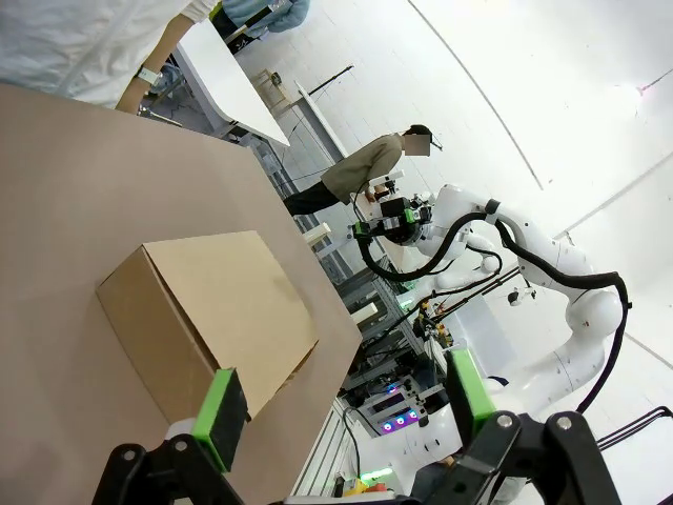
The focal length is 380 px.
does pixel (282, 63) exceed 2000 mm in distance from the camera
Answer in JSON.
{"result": true}
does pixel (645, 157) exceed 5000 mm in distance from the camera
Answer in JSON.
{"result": false}
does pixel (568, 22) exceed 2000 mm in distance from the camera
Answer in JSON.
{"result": true}
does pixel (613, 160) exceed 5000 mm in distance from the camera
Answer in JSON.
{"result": false}
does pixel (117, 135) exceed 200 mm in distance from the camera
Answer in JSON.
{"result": true}
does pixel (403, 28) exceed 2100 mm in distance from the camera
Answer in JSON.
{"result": true}
